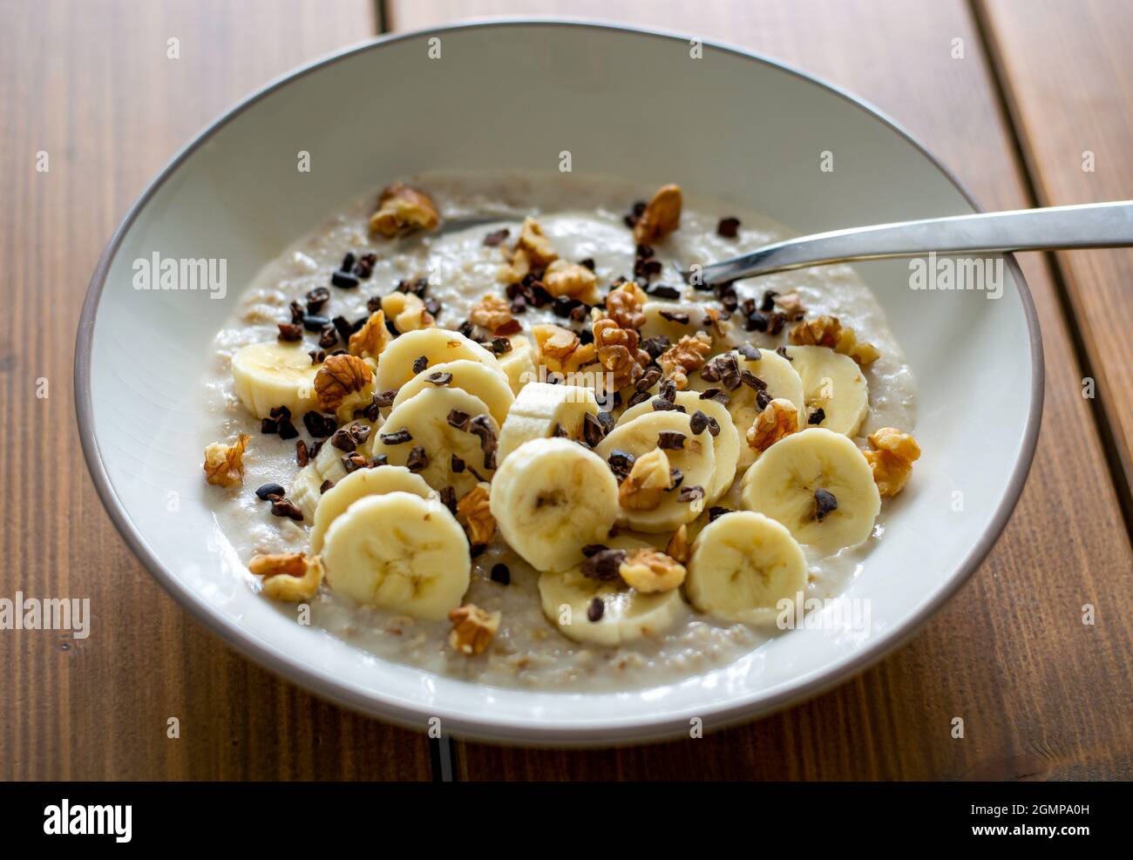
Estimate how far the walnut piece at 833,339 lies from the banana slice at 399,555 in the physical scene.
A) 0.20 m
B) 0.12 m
B
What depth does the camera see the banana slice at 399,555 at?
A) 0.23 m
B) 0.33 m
B
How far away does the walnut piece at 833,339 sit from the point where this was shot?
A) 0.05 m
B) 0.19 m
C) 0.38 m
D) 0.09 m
C
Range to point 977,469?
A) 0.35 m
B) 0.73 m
A
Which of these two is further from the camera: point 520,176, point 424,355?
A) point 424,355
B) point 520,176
B
